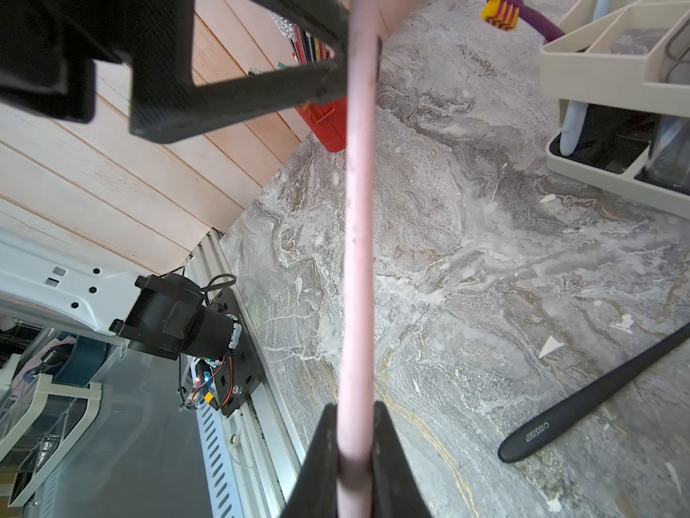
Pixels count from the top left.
[request] How much lateral travel brings the tool tip in line with the black toothbrush at 544,428?
[reply] Right: 12.8 centimeters
[request] Does pointing the jaws straight at the black toothbrush at 544,428 require an upward or a downward shift in the gripper camera image?
[reply] Down
[request] How deep is the black toothbrush at 544,428 relative to the fingertips, in the gripper's pointing direction?
[reply] 6.6 centimeters
